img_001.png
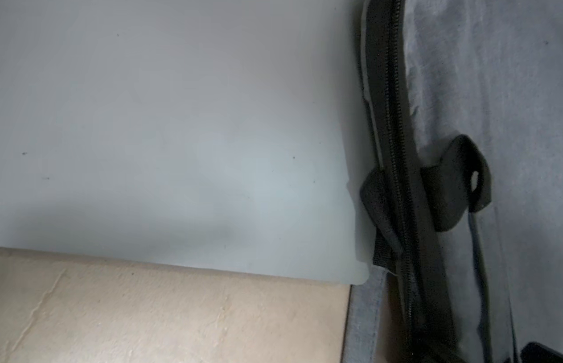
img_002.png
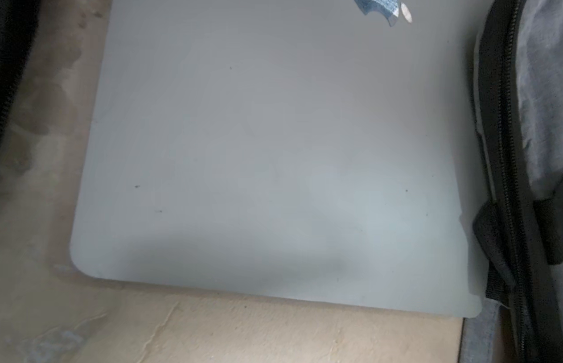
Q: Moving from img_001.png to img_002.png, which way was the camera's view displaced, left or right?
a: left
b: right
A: a: left
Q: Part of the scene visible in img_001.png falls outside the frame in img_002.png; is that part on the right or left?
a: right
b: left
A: a: right
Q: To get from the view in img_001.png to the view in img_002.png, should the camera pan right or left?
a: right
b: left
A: b: left
